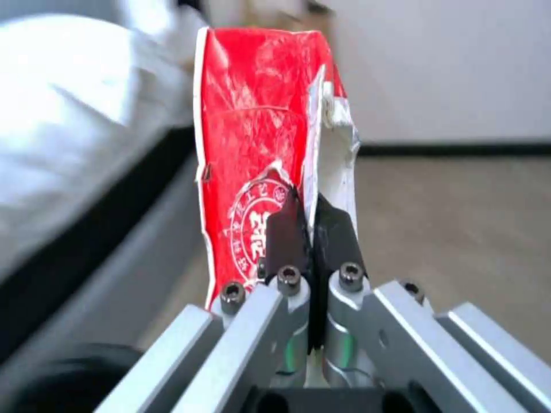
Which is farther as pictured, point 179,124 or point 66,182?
point 179,124

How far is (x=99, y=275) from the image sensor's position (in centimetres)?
68.5

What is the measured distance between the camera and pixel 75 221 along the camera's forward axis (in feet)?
2.158

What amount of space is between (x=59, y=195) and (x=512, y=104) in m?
1.247

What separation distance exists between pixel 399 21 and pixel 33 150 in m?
0.980

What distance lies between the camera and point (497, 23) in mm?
780

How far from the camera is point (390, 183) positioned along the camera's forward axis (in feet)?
3.136

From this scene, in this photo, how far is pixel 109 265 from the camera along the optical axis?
27.80 inches

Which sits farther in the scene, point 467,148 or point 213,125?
point 467,148

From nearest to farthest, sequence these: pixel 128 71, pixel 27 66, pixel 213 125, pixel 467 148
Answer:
1. pixel 213 125
2. pixel 27 66
3. pixel 128 71
4. pixel 467 148

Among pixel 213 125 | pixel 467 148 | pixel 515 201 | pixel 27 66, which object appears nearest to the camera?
pixel 213 125

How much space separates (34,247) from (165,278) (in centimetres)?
34.3

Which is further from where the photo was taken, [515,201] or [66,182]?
[515,201]

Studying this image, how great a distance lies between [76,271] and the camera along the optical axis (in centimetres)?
66.4

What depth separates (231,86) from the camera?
0.161 metres

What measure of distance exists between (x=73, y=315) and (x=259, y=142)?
0.692 metres

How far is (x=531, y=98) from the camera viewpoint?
2.742 feet

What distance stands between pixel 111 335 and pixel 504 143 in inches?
49.60

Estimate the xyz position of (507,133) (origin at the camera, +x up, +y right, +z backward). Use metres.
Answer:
(0.184, 0.747, -0.900)

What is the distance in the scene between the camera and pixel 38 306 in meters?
0.604

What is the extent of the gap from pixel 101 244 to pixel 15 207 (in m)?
0.204

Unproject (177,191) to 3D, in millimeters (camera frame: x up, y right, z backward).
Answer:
(42, -326, -920)

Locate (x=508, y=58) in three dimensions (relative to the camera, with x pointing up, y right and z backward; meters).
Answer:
(0.330, 0.674, -0.809)
